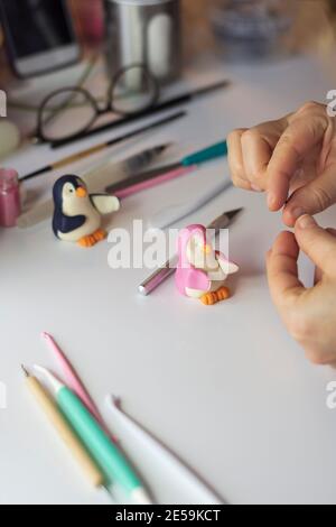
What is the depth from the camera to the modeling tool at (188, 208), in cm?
67.0
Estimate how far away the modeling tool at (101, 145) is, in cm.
76.0
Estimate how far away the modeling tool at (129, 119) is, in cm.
83.8
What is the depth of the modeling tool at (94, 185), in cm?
71.0
